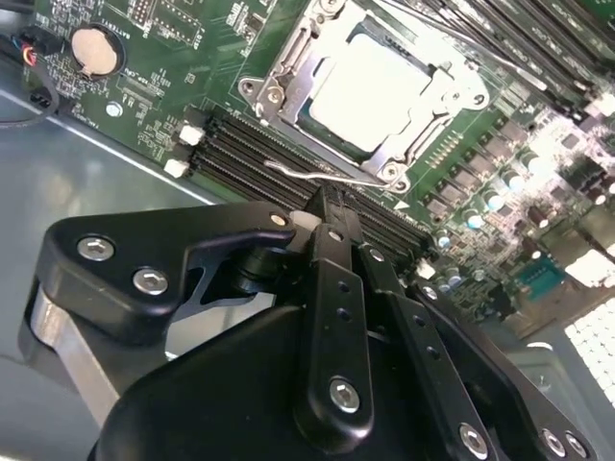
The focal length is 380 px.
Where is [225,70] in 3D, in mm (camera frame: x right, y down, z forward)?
(-37, -74, 177)

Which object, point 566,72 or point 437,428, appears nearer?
point 437,428

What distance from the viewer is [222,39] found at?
0.169 metres

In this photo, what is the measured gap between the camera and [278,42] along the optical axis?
169mm

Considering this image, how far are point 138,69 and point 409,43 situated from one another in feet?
0.409

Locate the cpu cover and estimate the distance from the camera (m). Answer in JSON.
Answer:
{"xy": [280, 72], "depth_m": 0.170}

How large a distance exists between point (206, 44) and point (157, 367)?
15.1cm

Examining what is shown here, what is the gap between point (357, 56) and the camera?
0.163 meters

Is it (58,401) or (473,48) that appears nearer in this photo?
(473,48)

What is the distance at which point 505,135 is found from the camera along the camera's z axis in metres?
0.182

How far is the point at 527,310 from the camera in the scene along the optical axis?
0.756 ft

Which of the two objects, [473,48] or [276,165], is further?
[276,165]

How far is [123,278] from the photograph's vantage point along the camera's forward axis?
0.068 meters

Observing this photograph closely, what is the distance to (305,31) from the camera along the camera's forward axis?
160 millimetres

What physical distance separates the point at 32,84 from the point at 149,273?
171mm

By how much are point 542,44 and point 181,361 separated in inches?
7.39

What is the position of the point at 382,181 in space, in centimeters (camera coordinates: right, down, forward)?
(4.1, -2.5, 20.3)

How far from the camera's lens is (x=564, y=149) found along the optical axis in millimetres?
190
